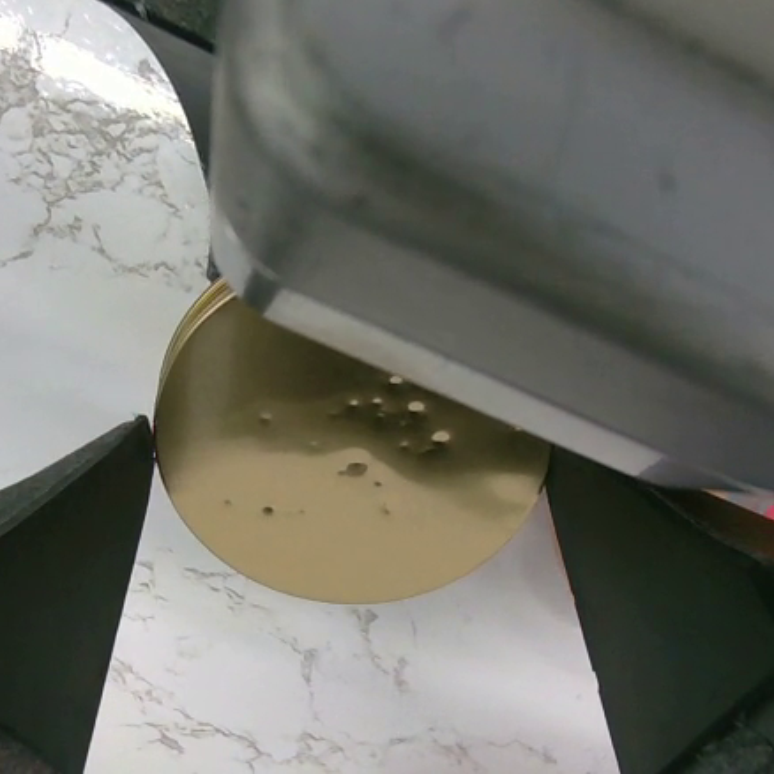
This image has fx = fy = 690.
(1) What is the fingertip distance to the round gold metal lid at (343,483), in mm?
Solution: 8 mm
